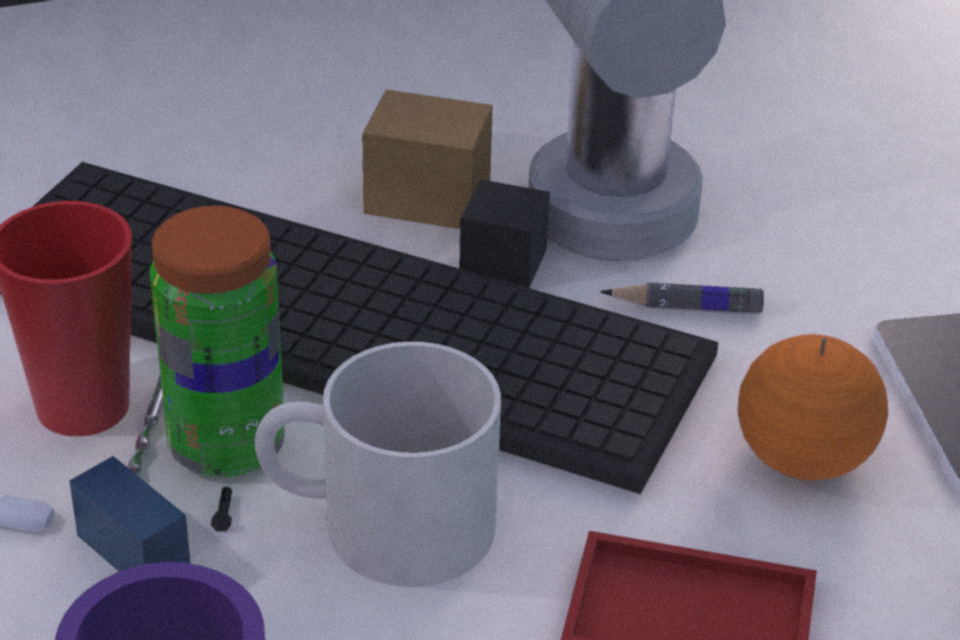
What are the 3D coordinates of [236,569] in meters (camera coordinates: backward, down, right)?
(-0.980, 0.127, -0.124)

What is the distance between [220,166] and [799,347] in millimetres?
439

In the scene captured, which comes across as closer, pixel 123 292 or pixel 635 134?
pixel 123 292

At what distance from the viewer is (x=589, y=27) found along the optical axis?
1097mm

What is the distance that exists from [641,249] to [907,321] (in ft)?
0.548

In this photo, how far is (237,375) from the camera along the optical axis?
3.233 feet

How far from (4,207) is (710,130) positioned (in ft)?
1.555

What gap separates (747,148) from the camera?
4.269 feet

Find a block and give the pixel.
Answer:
[504, 232]

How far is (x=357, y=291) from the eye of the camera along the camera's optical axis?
3.732 ft

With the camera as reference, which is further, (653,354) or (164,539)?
(653,354)

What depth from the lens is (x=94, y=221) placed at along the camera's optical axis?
3.398 feet

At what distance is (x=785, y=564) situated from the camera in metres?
0.992

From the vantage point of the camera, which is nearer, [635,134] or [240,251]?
[240,251]

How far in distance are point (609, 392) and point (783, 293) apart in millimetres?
164

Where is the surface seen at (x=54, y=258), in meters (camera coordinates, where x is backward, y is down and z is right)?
(-1.048, -0.034, -0.232)

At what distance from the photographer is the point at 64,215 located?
1.036 metres

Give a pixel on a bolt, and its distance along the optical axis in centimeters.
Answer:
(222, 515), 99.7 centimeters

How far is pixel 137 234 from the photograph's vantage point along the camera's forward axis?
1.177 meters
